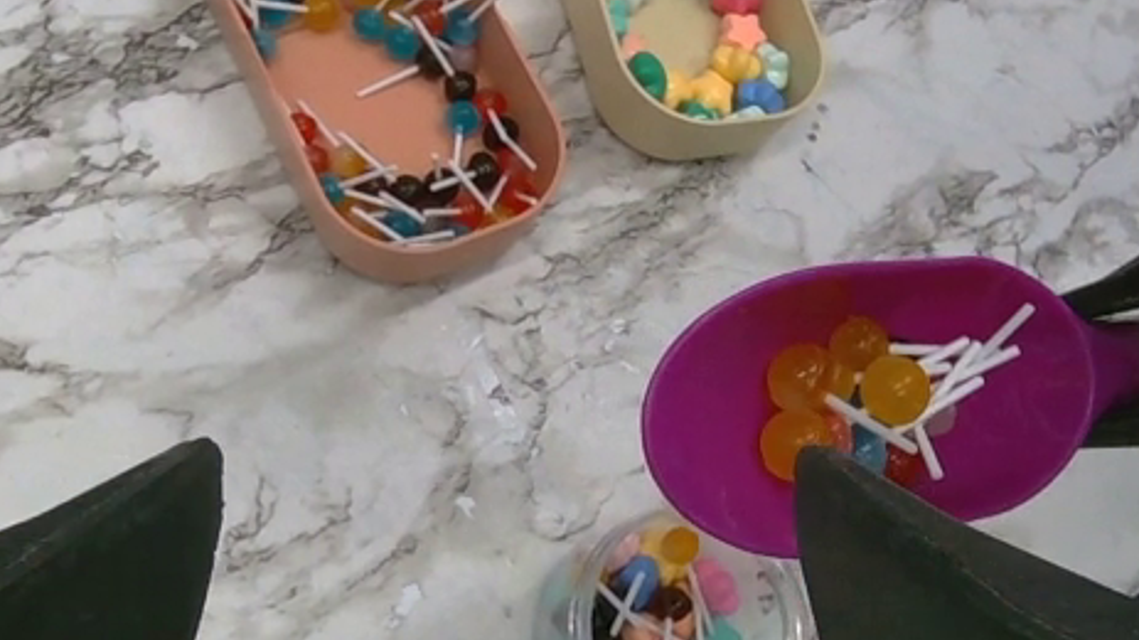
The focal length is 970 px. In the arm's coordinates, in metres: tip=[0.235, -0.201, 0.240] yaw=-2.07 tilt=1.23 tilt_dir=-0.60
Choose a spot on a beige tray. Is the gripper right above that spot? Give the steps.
Beige tray: pixel (626, 107)
Spot straight below the gripper: (366, 597)
Gap right in the picture ≈ 0.095 m
Gap up in the picture ≈ 0.202 m
Picture right, in the arm's axes = (cos(yaw), sin(yaw)) = (cos(-2.07), sin(-2.07)) = (-0.479, -0.878)
Picture up, in the arm's axes = (-sin(yaw), cos(yaw)) = (0.878, -0.479)
Move = gap right × picture right + gap up × picture up = 0.095 × (-0.479, -0.878) + 0.202 × (0.878, -0.479) = (0.132, -0.180) m
Target = tip + move = (0.235, -0.201) + (0.132, -0.180) = (0.367, -0.381) m
Length of the move = √(0.132² + (-0.180)²) = 0.223 m
Lined up (within 0.02 m)? 0.223 ≥ 0.02, so no
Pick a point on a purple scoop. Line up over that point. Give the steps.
Purple scoop: pixel (1024, 422)
Spot straight below the gripper: (366, 597)
Gap right in the picture ≈ 0.135 m
Gap up in the picture ≈ 0.027 m
Picture right, in the arm's axes = (cos(yaw), sin(yaw)) = (cos(-2.07), sin(-2.07)) = (-0.479, -0.878)
Picture up, in the arm's axes = (-sin(yaw), cos(yaw)) = (0.878, -0.479)
Move = gap right × picture right + gap up × picture up = 0.135 × (-0.479, -0.878) + 0.027 × (0.878, -0.479) = (-0.041, -0.131) m
Target = tip + move = (0.235, -0.201) + (-0.041, -0.131) = (0.194, -0.332) m
Length of the move = √((-0.041)² + (-0.131)²) = 0.137 m
Lined up already (within 0.02 m)? 0.137 ≥ 0.02, so no
